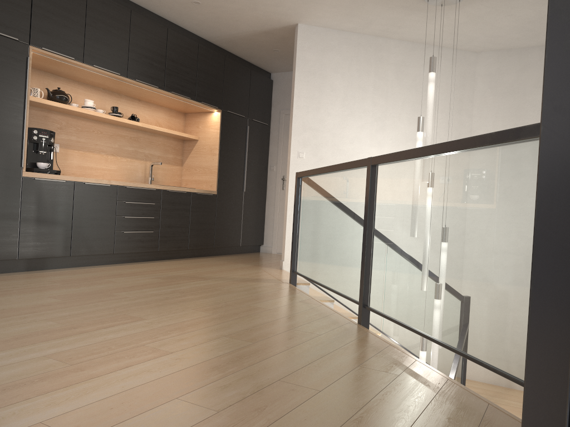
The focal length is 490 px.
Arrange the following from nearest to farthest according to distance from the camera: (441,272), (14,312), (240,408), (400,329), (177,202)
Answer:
1. (240,408)
2. (441,272)
3. (14,312)
4. (400,329)
5. (177,202)

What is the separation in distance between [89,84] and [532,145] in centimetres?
476

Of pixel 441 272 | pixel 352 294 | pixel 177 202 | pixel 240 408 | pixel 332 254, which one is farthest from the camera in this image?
pixel 177 202

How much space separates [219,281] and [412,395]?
8.93 feet

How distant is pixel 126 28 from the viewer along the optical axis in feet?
16.2

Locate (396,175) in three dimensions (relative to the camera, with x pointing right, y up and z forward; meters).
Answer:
(0.60, 0.21, 2.66)

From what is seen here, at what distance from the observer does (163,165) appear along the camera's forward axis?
6333mm

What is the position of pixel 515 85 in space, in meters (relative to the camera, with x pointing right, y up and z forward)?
(2.68, 1.50, 5.75)

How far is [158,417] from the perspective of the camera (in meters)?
1.51

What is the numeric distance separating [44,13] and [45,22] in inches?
2.8

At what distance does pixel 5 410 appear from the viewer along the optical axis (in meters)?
1.50

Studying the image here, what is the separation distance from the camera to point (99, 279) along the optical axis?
4.01 metres

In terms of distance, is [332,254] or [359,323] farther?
[332,254]

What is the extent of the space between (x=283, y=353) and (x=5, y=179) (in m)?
2.97

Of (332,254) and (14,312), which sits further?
(332,254)

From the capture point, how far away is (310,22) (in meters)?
5.33

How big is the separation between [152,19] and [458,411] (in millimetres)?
4978

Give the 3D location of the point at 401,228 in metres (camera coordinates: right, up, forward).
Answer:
(0.61, -0.08, 2.57)

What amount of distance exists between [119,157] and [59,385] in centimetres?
433

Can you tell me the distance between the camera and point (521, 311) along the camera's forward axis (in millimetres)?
1717

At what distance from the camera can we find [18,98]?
13.2 ft

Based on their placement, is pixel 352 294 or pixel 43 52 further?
pixel 43 52

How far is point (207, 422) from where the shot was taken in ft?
4.91
